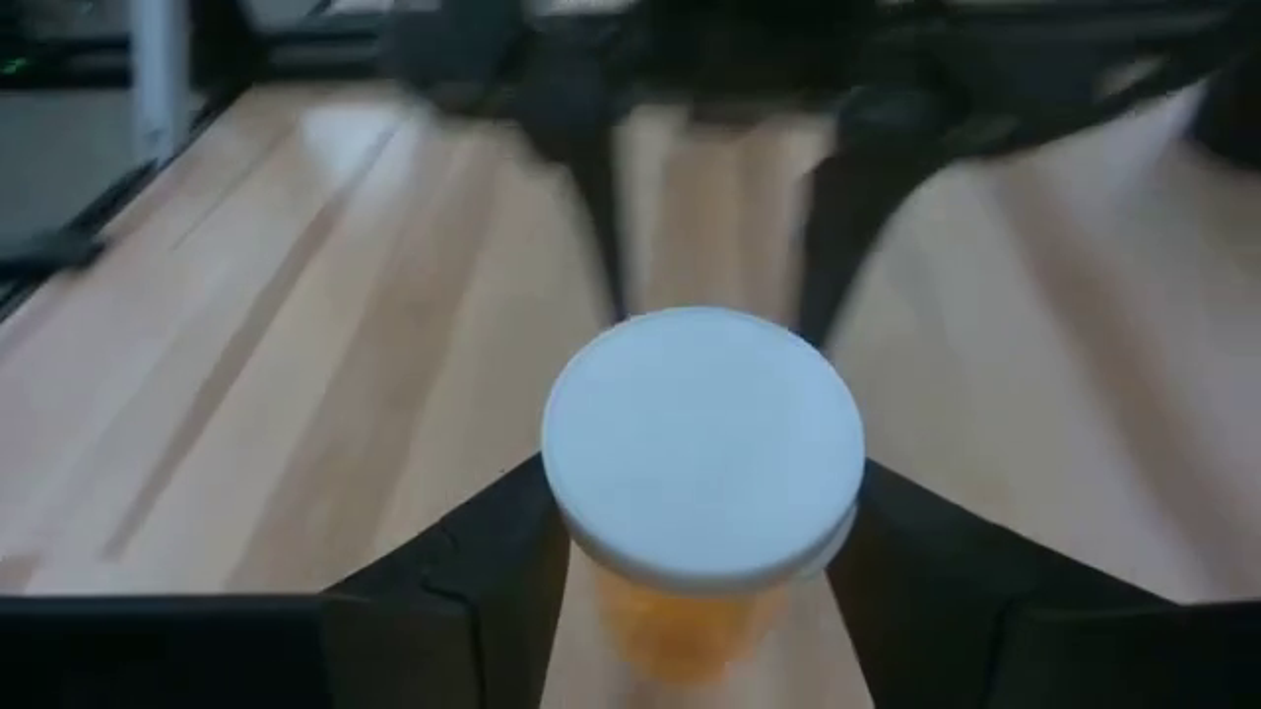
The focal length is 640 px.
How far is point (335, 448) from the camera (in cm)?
24.9
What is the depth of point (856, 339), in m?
0.271
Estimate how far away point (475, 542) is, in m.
0.070
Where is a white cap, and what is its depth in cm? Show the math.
Position in the image: (702, 426)
Edge pixels: (542, 450), (863, 450)
Span in pixels = 863 - 542 = 321 px
Real span ≈ 4.3 cm
Depth = focal length · real span / span in pixels = 640 · 4.3 / 321 = 8.6 cm
